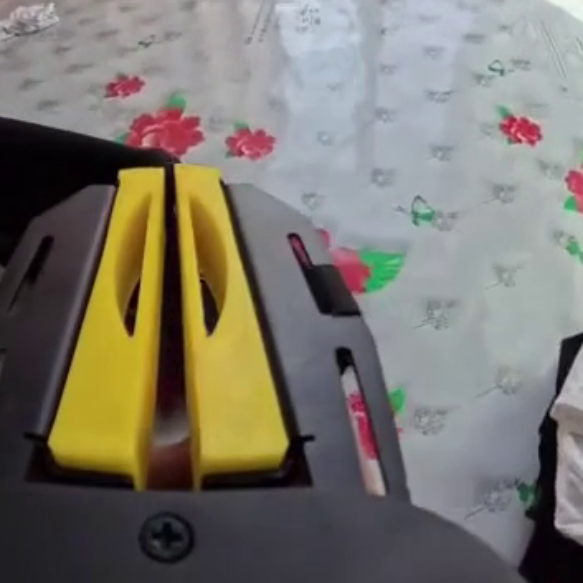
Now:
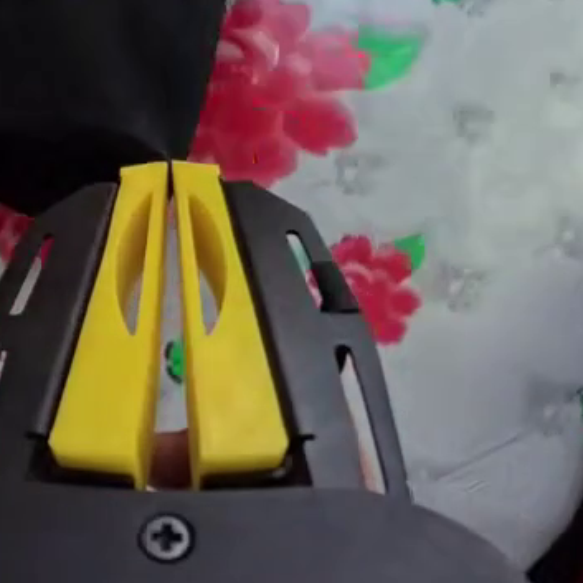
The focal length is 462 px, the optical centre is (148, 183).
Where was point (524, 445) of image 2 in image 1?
[478, 517]
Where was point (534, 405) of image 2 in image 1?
[482, 492]
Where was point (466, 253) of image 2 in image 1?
[431, 398]
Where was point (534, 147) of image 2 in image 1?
[480, 323]
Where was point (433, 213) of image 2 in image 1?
[409, 374]
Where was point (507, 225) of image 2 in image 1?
[460, 377]
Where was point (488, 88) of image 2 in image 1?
[448, 285]
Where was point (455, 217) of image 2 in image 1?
[423, 375]
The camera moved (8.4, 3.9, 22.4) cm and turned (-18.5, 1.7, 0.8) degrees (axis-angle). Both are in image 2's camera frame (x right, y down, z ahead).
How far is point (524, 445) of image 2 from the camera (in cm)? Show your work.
In image 1: (478, 517)
Lens distortion: too large to triangulate
Depth by eye ≈ 24.0 cm
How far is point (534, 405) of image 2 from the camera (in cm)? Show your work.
In image 1: (482, 492)
Lens distortion: too large to triangulate
Depth by eye ≈ 24.9 cm
